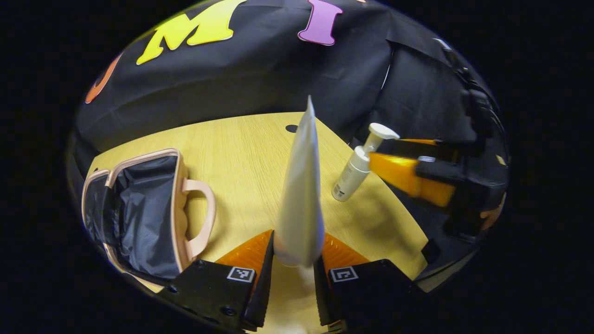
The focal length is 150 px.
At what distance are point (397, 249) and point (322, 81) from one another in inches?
25.11

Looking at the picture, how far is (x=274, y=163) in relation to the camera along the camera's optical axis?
33.4 cm

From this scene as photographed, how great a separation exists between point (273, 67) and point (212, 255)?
1.805 ft

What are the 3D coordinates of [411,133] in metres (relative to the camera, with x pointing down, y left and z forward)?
(-0.181, -0.525, 0.501)

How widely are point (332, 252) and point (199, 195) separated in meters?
0.262

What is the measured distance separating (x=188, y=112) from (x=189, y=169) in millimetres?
238

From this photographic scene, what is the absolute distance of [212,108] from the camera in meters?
0.379

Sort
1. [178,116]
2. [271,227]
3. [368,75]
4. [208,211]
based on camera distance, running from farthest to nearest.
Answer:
[368,75] > [178,116] > [271,227] > [208,211]

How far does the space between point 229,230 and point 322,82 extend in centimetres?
58.4

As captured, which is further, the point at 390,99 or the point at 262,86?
the point at 390,99

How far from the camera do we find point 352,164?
0.247 meters

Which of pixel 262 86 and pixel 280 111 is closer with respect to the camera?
pixel 262 86

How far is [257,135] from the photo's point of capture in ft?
1.320

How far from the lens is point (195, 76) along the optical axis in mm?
262

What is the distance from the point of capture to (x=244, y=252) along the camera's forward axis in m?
0.089

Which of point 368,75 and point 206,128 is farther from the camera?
point 368,75

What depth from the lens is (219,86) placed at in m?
0.331

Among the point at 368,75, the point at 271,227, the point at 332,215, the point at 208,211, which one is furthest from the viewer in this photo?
the point at 368,75

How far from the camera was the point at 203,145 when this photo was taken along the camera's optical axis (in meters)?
0.337

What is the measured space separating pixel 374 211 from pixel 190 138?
0.551m

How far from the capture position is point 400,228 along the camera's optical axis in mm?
269

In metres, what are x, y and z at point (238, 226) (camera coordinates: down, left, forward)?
(0.108, 0.097, 0.215)

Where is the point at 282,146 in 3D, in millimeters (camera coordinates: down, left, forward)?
(-67, 35, 382)
